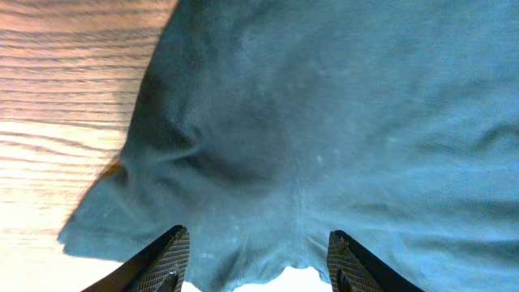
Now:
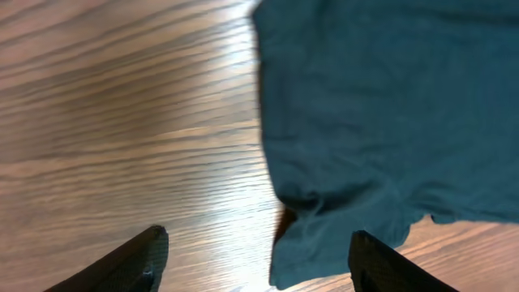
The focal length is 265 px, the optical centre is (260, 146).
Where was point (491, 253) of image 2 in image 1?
out of view
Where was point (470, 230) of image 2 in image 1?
out of view
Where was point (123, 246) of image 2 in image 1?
on the gripper
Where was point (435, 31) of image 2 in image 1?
out of view
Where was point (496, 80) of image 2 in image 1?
out of view
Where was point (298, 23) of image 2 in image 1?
out of view
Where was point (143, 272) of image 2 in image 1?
on the gripper
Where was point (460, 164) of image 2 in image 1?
out of view
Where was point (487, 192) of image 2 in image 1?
out of view
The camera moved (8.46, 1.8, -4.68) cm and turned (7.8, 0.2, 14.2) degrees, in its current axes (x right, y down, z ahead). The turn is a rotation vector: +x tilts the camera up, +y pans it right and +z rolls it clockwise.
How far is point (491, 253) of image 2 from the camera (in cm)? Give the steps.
Same point in image 1: out of view, so can't triangulate
Depth ≈ 31.8 cm
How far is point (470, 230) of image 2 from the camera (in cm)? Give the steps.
Same point in image 1: out of view, so can't triangulate
Depth ≈ 29.4 cm
